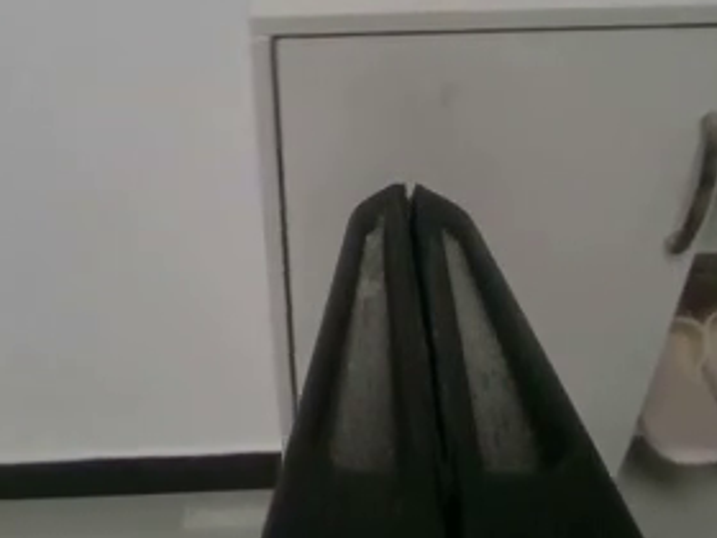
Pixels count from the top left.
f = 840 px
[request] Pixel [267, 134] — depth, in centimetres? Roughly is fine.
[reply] 35cm.
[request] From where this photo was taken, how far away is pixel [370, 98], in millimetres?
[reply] 352mm.
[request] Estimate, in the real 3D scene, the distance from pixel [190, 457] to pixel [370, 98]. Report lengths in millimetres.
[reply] 624mm.
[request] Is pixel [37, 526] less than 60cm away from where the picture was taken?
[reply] No.
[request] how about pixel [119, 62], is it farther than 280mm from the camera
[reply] Yes.
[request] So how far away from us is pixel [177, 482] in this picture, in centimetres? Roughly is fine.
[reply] 90cm.
